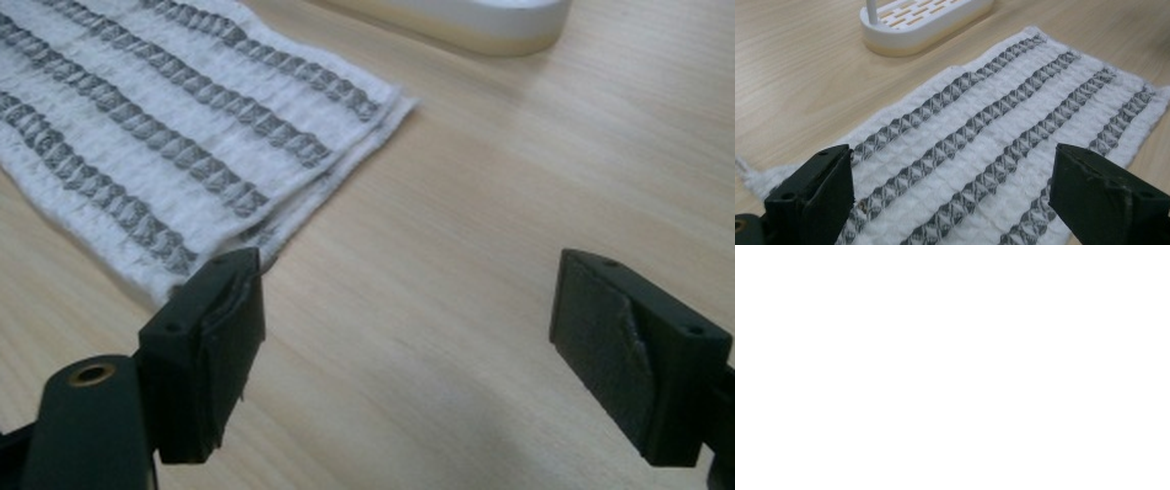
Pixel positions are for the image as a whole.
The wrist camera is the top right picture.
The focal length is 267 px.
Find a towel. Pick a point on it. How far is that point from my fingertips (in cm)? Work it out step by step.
Where the fingertips would meet: at (955, 154), depth ≈ 11.2 cm
Towel: at (991, 126), depth ≈ 19.4 cm
Forward = object depth − fingertip depth = 19.4 − 11.2 = 8.2 cm
Right of the fingertips ≈ 3.4 cm
Down from the fingertips ≈ -1.6 cm
Total distance = √(forward² + right² + down²) = √(8.2² + 3.4² + (-1.6)²) = 9.0 cm
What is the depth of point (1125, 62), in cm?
25.2
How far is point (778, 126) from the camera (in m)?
0.188
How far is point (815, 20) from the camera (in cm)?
27.3
